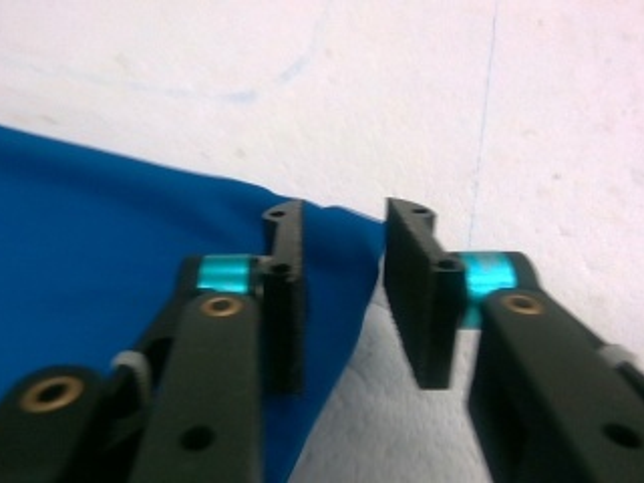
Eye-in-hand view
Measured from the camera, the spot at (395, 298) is 4 inches away.
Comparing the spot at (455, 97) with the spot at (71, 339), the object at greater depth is the spot at (455, 97).
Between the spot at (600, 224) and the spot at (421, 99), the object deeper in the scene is the spot at (421, 99).
